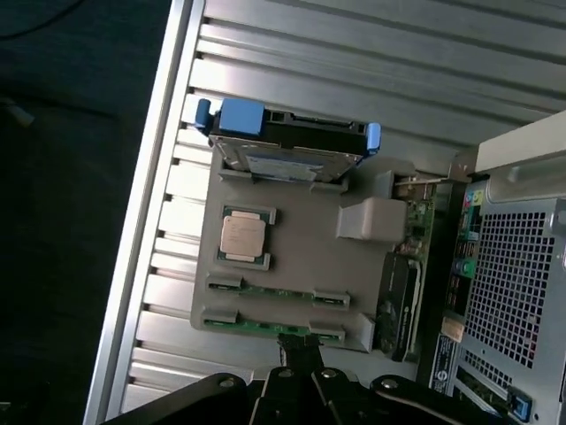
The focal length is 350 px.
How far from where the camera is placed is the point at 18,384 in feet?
3.844

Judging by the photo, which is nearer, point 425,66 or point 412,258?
point 412,258

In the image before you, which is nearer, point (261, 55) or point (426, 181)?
point (426, 181)

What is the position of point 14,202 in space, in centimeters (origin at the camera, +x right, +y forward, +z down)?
(-93.1, 119.7, -5.0)

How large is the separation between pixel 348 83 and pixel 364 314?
25.1cm

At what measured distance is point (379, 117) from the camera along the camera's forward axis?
0.384 m

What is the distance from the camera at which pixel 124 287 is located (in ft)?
1.214

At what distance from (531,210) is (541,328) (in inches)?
3.47

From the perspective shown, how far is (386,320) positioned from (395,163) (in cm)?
16.5

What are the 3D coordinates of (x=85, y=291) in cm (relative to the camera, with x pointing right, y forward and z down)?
(-67.2, 117.9, 25.6)

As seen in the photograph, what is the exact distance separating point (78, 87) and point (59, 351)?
3.016ft

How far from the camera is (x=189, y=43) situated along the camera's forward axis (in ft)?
1.248

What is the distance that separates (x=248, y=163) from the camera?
294 mm

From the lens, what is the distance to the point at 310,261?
0.368 m

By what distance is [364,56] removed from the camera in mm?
387

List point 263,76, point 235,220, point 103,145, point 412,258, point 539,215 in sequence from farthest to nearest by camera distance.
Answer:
point 103,145, point 263,76, point 235,220, point 412,258, point 539,215

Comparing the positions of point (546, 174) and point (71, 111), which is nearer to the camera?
point (546, 174)

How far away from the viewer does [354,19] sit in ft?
1.271

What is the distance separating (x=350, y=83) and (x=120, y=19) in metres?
1.207

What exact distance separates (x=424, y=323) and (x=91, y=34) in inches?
55.87

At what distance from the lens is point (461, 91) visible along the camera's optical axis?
0.388 m

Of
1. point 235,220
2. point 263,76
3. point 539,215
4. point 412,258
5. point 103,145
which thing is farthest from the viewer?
point 103,145

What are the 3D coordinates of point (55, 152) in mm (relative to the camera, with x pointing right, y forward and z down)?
(-793, 1204, -223)
